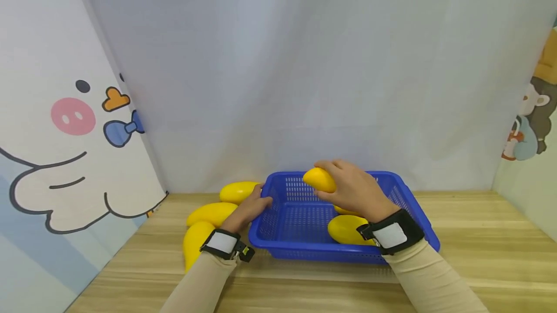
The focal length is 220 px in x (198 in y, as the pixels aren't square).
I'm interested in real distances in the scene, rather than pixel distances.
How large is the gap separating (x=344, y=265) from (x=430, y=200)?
336 mm

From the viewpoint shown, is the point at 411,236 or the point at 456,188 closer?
the point at 411,236

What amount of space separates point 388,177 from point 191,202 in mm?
607

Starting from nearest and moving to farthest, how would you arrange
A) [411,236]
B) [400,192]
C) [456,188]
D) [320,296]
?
1. [411,236]
2. [320,296]
3. [400,192]
4. [456,188]

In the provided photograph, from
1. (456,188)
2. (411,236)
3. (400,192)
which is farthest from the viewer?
(456,188)

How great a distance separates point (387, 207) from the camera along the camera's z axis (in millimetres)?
357

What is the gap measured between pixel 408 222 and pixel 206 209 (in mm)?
475

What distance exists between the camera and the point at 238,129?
66.1 centimetres

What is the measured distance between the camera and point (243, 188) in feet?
2.27

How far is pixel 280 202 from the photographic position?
63.7 cm

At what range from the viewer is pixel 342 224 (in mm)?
479

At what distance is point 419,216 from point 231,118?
1.755 ft

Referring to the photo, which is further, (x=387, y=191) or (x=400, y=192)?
(x=387, y=191)

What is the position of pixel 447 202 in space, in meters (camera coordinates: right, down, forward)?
(0.445, 0.137, 0.599)

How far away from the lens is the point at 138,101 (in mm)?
623

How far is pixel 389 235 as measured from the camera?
33.4cm

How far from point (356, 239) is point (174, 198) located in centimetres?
59.1

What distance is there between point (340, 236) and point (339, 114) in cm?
34.3

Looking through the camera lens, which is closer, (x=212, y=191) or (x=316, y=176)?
(x=316, y=176)

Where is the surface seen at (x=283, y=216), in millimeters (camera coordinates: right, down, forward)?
(4, 181, 608)

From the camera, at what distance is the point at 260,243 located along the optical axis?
1.384 ft

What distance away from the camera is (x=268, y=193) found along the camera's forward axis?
57.0cm

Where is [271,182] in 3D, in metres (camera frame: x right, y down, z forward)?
(-0.030, 0.075, 0.597)
